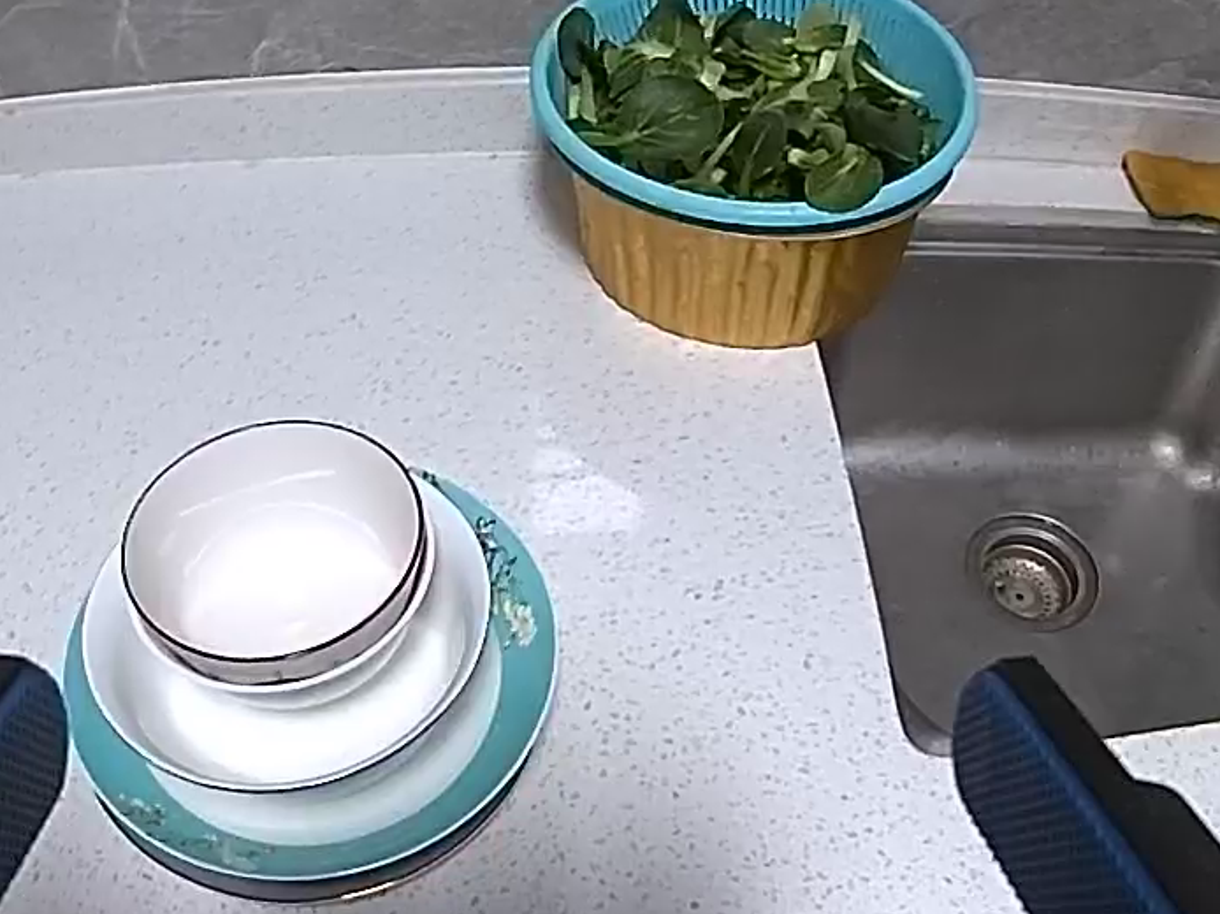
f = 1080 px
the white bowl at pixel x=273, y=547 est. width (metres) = 0.116
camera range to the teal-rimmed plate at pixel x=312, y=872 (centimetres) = 35.7
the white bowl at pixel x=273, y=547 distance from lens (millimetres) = 406
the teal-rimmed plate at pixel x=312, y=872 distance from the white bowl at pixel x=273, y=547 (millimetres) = 125
